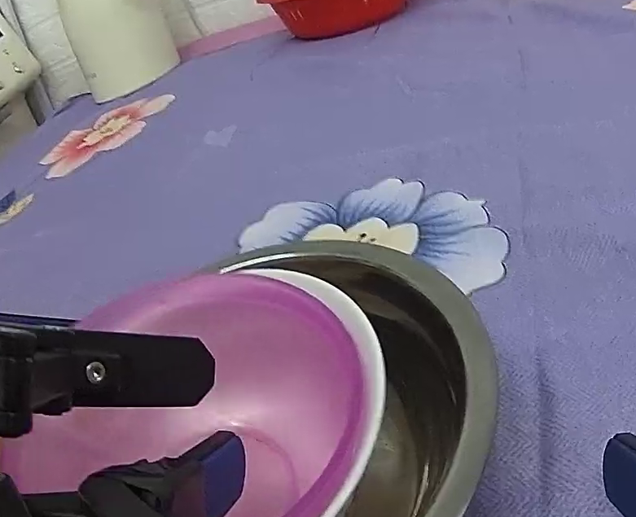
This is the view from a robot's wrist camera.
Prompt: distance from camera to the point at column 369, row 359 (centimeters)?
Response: Depth: 13 centimeters.

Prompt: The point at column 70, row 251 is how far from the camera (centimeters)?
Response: Somewhere near 38 centimeters.

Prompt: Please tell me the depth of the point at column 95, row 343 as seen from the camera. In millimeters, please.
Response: Approximately 128 millimeters.

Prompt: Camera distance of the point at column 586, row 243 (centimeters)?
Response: About 22 centimeters from the camera.

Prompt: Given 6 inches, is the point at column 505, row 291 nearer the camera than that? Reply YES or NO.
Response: NO

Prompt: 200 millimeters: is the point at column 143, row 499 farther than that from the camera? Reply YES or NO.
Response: NO

